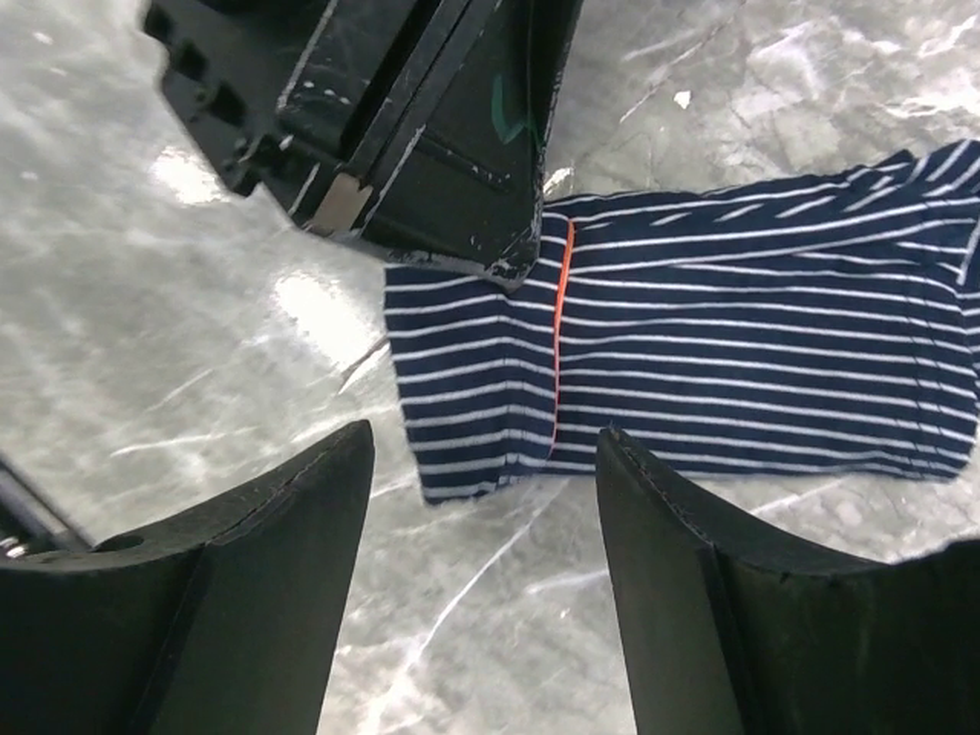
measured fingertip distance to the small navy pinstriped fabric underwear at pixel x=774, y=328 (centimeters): 10.9
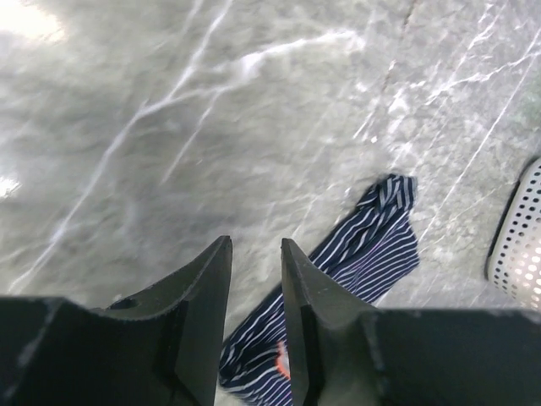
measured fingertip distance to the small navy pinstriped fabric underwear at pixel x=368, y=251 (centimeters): 15.1
